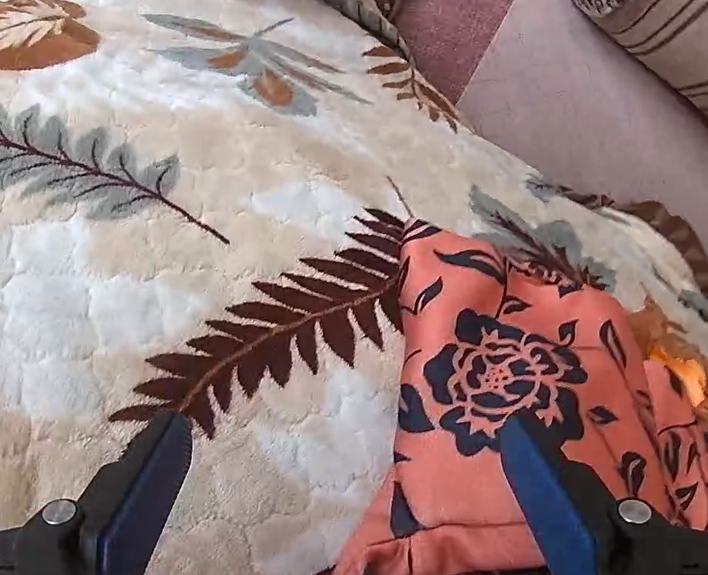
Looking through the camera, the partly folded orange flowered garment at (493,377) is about 19 cm away.
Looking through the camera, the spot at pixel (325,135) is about 28 cm away.
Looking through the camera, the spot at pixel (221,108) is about 25 cm away.
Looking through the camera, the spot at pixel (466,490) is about 15 cm away.
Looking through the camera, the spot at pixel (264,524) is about 14 cm away.
